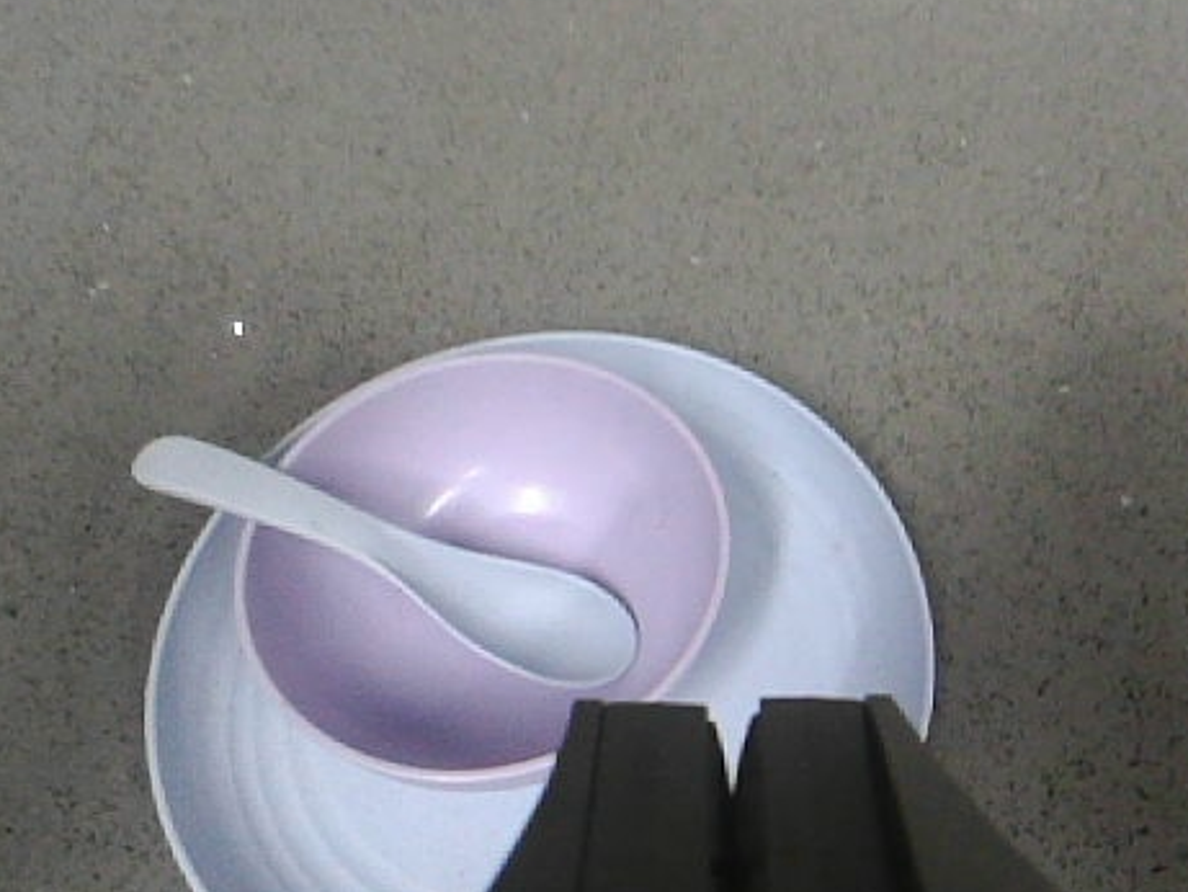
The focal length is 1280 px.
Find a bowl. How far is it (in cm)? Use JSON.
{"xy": [534, 457], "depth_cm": 40.1}
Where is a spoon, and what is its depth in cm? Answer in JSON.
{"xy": [534, 617], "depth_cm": 38.4}
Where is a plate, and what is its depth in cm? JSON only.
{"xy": [338, 870], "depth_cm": 34.3}
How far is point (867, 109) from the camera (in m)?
0.535
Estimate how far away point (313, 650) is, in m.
0.352
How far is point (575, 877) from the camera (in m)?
0.083
